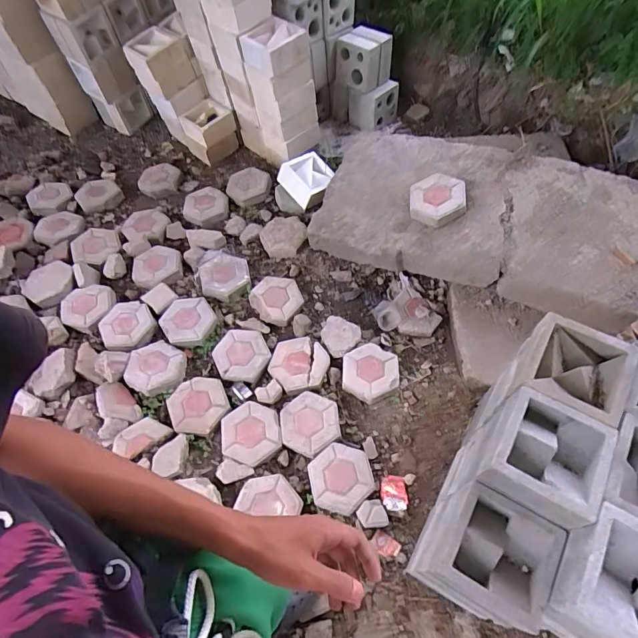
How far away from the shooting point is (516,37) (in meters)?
1.88

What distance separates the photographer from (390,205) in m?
1.63

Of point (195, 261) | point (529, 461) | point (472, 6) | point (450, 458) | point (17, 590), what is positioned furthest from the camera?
point (472, 6)

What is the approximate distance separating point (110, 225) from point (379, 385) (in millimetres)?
1377

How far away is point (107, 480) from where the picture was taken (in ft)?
1.22

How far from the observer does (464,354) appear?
1.48 meters

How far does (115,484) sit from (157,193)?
5.979 ft

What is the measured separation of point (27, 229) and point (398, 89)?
185.4 cm

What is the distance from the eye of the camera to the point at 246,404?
1.47m

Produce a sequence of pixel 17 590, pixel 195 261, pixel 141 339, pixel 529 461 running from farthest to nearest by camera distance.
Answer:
pixel 195 261, pixel 141 339, pixel 529 461, pixel 17 590

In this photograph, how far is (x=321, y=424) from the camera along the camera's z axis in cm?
143.3

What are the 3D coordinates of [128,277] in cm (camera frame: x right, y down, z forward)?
(-77.3, -16.9, 174.1)

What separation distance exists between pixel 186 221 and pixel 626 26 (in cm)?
187.9

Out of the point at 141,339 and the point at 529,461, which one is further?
the point at 141,339

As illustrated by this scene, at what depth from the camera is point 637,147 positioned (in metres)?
1.69

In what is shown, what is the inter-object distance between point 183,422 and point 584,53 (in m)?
2.08

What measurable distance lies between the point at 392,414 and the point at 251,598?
3.396 ft

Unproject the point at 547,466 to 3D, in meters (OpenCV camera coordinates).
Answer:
(0.465, 0.301, 0.874)

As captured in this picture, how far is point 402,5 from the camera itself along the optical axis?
230.7cm

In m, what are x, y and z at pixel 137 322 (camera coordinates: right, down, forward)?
(-0.678, 0.014, 1.601)

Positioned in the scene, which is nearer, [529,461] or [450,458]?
[529,461]

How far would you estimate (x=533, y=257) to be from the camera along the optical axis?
4.706 ft
